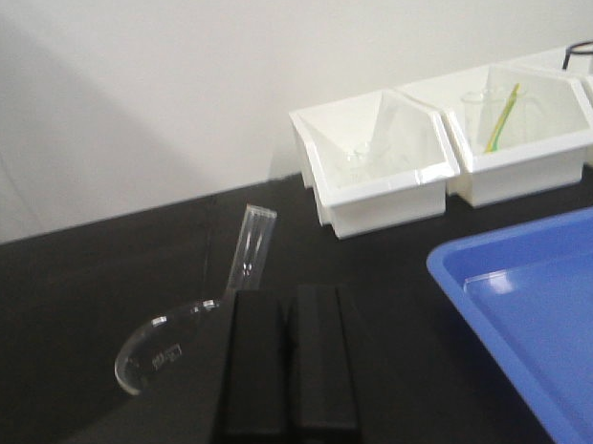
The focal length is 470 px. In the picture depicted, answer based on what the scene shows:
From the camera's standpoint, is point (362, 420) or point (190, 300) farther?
point (190, 300)

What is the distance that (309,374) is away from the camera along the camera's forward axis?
3.21 inches

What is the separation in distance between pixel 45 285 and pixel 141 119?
0.931 ft

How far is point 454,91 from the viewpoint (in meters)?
0.695

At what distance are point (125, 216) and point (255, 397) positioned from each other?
0.743 m

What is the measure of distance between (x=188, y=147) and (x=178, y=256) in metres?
0.231

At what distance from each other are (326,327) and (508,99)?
0.545 m

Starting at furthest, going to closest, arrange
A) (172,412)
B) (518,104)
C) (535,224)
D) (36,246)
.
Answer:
(36,246)
(518,104)
(535,224)
(172,412)

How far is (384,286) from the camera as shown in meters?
0.447

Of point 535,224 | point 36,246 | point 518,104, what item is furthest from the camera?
point 36,246

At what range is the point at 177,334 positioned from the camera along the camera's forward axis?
301 mm

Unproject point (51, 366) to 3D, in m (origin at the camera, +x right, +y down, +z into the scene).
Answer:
(-0.228, 0.134, 0.443)

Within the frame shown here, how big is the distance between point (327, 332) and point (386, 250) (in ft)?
1.375

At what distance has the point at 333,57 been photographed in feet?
2.371

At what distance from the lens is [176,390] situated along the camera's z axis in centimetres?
7.5

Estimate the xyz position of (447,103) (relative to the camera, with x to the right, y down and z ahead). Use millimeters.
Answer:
(225, -176, 697)

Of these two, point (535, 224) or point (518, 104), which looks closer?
point (535, 224)

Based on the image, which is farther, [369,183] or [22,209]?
[22,209]

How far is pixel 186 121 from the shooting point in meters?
0.739

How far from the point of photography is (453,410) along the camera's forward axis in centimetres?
31.4

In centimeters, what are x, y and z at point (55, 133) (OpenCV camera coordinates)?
(-37.3, -13.8, 72.4)

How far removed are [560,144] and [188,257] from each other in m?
0.440

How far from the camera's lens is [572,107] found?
0.529 meters
